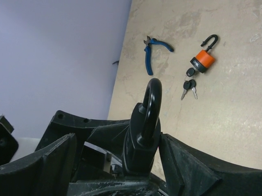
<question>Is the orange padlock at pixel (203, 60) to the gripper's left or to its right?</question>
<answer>right</answer>
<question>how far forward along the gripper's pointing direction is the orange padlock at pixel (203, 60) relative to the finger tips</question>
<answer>27.7 centimeters</answer>
